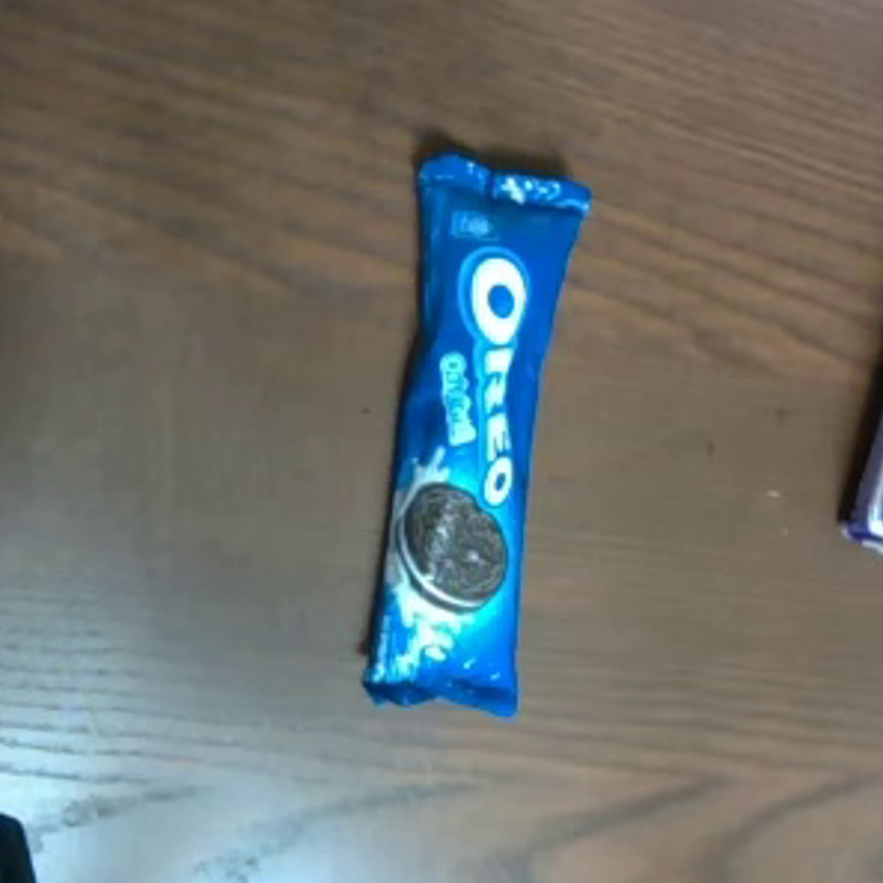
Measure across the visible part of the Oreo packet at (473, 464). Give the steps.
True size ≈ 19.2 cm
Edge pixels: (448, 697), (506, 174)
Size in pixels = √((506 - 448)² + (697 - 174)²) = 526 px
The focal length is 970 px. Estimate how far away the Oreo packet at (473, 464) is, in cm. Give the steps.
Depth = focal length · true size / size in pixels = 970 · 19.2 / 526 = 35.4 cm
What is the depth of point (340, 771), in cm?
36.9
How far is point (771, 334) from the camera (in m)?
0.412
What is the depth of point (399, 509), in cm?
34.8
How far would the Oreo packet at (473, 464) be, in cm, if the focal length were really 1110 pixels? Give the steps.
Depth = focal length · true size / size in pixels = 1110 · 19.2 / 526 = 40.5 cm
